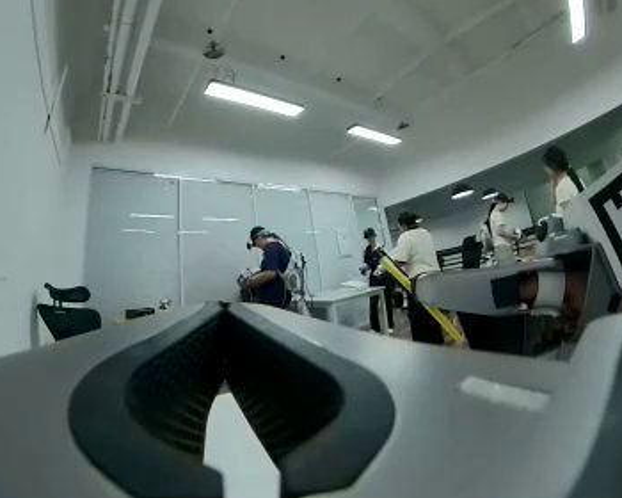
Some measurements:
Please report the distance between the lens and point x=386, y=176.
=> Approx. 579.1 centimetres
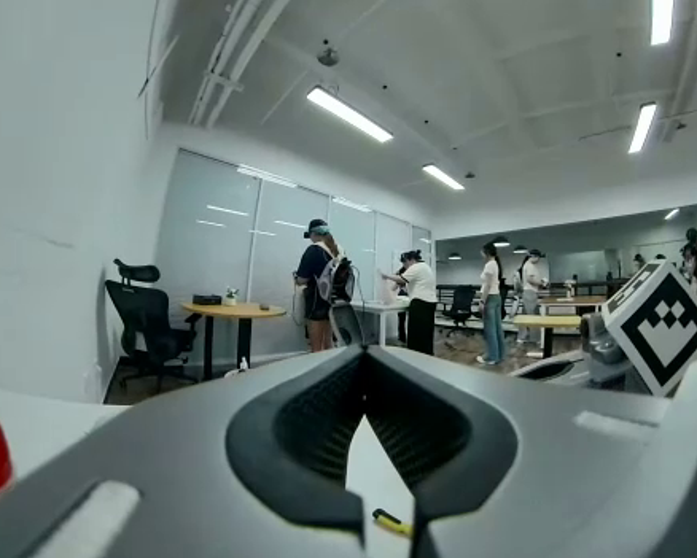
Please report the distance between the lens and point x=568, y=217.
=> Approx. 351.5 centimetres
